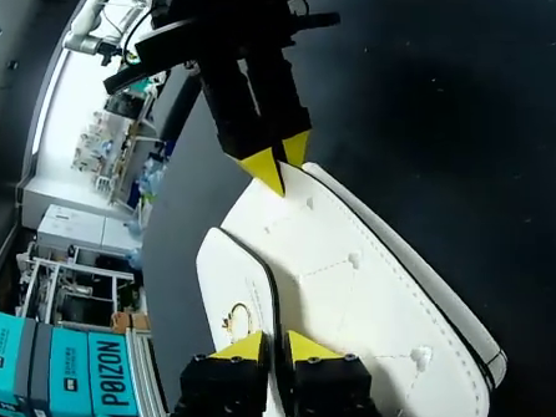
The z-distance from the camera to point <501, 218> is 0.3 feet.
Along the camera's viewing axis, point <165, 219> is 1.8 feet out.
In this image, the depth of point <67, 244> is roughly 9.3 feet.
